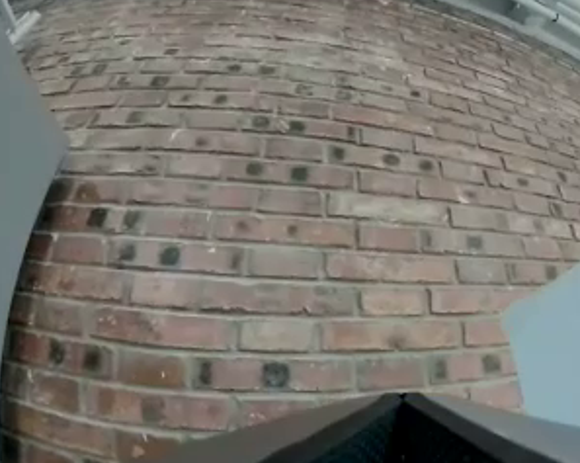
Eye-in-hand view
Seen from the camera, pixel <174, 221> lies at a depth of 52.4 centimeters.
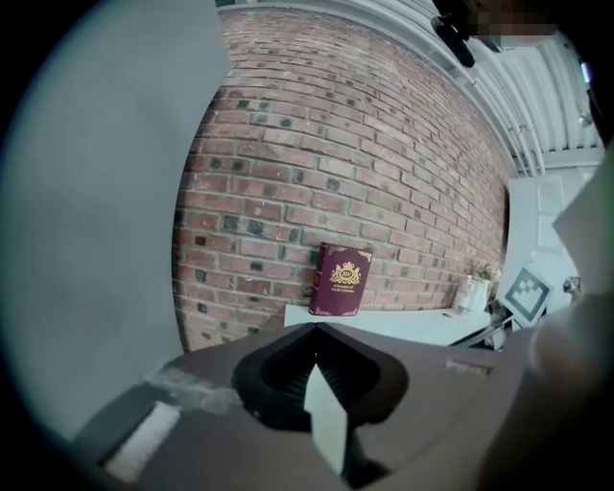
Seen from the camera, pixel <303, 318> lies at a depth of 38.6 centimeters.
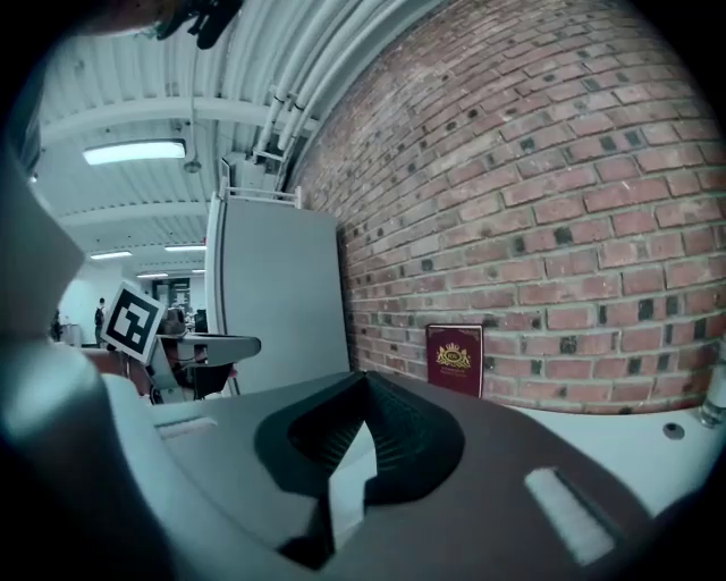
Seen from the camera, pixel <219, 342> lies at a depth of 15.5 centimeters.
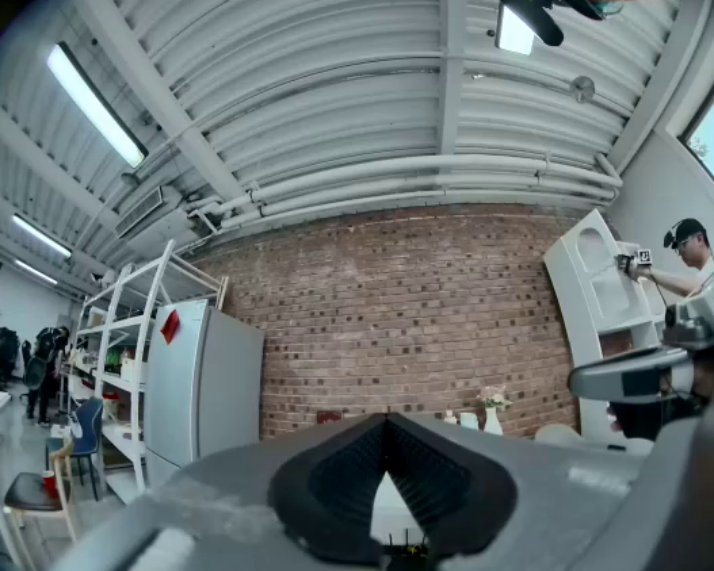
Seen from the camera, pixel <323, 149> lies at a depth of 159.8 centimeters.
